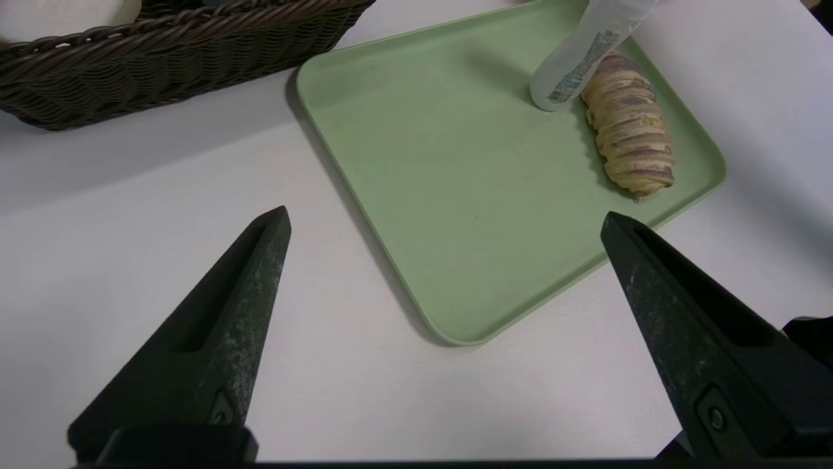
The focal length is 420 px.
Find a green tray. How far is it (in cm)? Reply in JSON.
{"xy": [456, 195], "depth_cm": 34.9}
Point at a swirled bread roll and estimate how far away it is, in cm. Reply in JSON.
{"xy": [628, 125], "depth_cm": 37.6}
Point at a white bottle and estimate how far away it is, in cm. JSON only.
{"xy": [578, 58], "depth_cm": 34.9}
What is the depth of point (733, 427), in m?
0.073
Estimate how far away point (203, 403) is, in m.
0.069
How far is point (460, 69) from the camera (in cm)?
40.1
